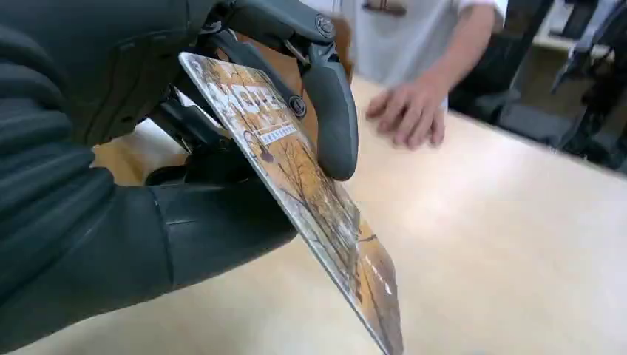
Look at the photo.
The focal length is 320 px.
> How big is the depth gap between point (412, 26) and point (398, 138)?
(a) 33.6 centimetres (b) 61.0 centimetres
(a) 33.6 centimetres
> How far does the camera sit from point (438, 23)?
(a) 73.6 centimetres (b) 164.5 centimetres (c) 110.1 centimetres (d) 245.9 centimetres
(a) 73.6 centimetres
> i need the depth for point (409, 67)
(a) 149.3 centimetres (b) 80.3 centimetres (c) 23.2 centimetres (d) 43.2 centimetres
(b) 80.3 centimetres
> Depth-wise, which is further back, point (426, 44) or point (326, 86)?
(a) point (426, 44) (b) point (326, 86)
(a) point (426, 44)
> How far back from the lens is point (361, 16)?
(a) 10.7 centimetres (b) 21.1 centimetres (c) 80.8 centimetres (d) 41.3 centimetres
(c) 80.8 centimetres
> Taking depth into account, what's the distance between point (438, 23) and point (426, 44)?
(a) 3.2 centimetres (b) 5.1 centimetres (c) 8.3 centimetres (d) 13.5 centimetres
(b) 5.1 centimetres
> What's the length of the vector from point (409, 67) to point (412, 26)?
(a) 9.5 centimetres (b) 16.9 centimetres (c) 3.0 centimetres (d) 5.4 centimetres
(a) 9.5 centimetres
